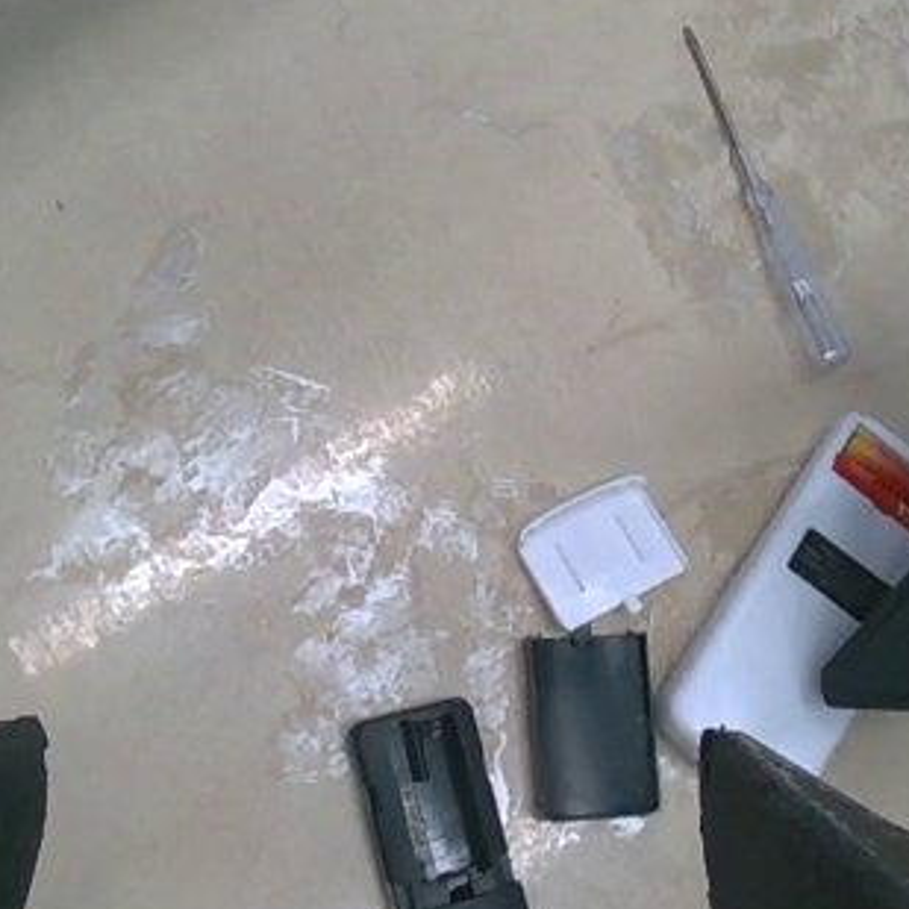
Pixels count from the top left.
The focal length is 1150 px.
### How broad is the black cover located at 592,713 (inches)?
1.6 in

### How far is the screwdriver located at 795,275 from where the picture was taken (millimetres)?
405 mm

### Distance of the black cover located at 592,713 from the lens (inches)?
13.8 in

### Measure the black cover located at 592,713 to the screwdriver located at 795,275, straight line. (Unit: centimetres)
17.7 cm

